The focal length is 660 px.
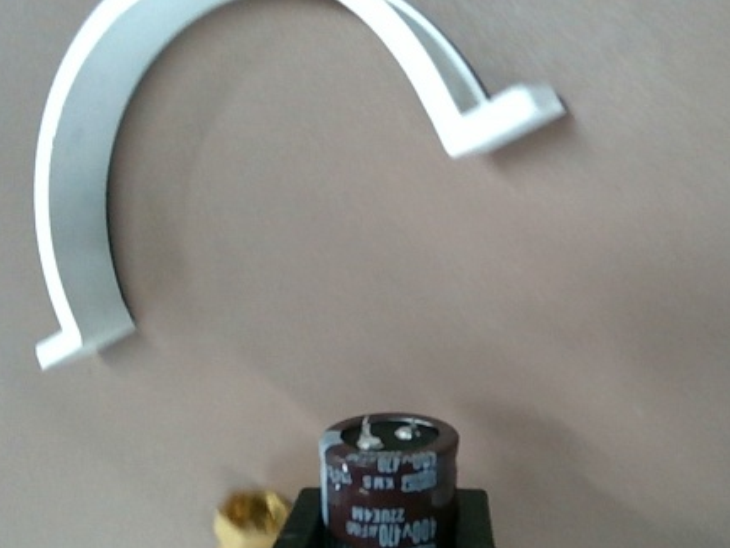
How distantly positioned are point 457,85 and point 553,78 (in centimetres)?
2.6

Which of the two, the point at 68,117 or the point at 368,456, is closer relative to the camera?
the point at 368,456

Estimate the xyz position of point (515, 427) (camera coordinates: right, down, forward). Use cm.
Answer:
(4.5, 4.6, 19.0)

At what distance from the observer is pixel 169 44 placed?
0.745 ft

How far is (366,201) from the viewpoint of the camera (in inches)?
7.95

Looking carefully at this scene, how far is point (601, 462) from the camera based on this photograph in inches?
7.08

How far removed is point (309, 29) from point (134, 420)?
162 millimetres

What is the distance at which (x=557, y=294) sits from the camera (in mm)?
179

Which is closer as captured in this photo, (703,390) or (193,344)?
(703,390)

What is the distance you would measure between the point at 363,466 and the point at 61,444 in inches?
8.02

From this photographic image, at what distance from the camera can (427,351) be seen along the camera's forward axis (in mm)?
200

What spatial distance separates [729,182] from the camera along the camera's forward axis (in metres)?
0.155

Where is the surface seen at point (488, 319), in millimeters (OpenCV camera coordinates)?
(36, 13, 189)

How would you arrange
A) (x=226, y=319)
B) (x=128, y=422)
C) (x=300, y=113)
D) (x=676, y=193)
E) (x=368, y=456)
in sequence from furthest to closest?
(x=128, y=422), (x=226, y=319), (x=300, y=113), (x=676, y=193), (x=368, y=456)

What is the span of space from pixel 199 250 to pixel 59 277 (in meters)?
0.047

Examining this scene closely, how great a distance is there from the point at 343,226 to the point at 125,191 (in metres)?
0.090

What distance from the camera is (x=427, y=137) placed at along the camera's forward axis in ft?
0.624

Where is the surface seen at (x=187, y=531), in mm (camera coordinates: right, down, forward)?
(-69, 102, 260)

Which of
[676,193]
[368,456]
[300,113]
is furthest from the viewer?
[300,113]

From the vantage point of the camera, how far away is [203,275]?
236mm

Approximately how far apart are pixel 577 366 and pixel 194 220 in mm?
138

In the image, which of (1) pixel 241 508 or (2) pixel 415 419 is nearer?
(2) pixel 415 419

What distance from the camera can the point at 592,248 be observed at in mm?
173
